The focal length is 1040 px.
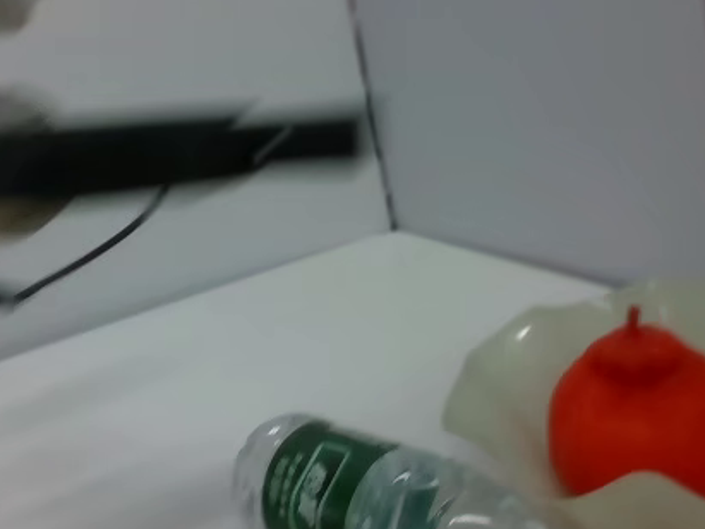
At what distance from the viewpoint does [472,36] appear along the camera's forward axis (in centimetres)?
80.7

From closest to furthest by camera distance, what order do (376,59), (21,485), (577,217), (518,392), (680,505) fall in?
(680,505), (518,392), (21,485), (577,217), (376,59)

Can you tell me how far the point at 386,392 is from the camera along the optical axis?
2.107 feet

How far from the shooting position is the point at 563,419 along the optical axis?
483 millimetres

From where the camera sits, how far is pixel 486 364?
1.696 feet

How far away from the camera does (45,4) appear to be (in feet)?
2.68

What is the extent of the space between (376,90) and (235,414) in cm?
41.1

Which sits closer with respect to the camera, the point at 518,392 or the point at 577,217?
the point at 518,392

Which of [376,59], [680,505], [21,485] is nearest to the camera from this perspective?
[680,505]

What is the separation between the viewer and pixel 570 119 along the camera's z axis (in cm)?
74.0

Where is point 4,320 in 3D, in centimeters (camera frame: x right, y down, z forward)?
(-29.2, 4.7, 86.2)

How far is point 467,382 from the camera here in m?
0.50

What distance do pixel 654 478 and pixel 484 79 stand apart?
459 mm

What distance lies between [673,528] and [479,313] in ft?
1.07

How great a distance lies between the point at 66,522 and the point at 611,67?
0.44 metres

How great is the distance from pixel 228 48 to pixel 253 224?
0.524 feet

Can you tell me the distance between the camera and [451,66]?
2.773 ft

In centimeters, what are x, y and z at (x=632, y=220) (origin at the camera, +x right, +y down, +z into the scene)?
(18.9, -3.0, 72.0)

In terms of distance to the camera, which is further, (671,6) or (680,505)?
(671,6)

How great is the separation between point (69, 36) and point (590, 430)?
22.04 inches

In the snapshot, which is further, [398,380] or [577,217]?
[577,217]

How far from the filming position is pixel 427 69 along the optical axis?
0.88m

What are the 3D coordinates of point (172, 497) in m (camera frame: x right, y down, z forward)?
(-0.098, 0.126, 0.568)
